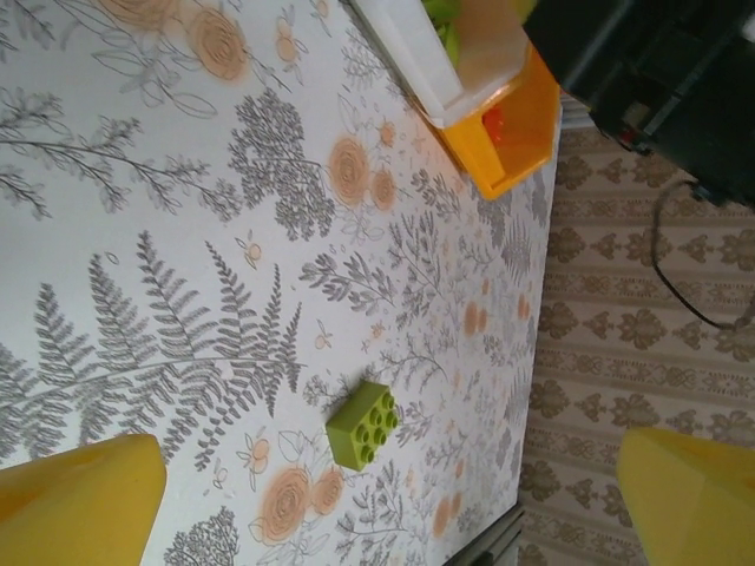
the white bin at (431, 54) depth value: 27 centimeters
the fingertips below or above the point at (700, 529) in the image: above
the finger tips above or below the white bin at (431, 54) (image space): below
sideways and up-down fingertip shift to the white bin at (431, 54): 3 centimeters right, 8 centimeters up
